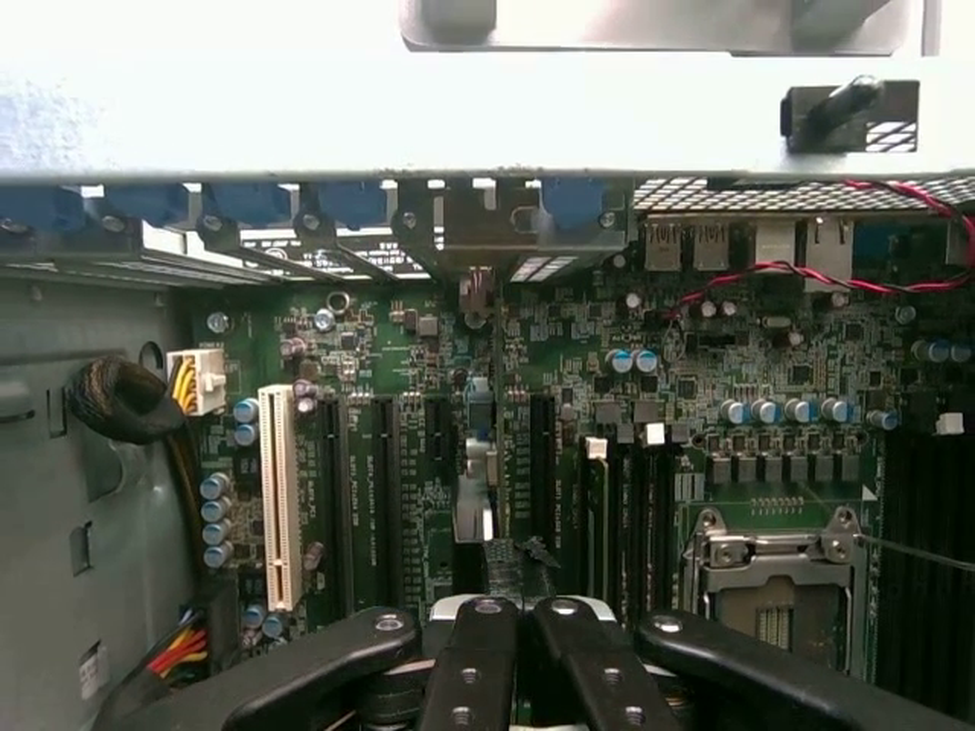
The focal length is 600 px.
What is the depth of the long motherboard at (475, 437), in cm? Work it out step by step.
True size ≈ 27.4 cm
Edges: (199, 426), (883, 455)
Apparent size = √((883 − 199)² + (455 − 426)²) = 685 px
Depth = focal length × true size ÷ apparent size = 600 × 27.4 ÷ 685 = 24.0 cm
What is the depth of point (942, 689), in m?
0.246
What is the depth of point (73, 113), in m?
0.081
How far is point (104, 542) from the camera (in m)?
0.189
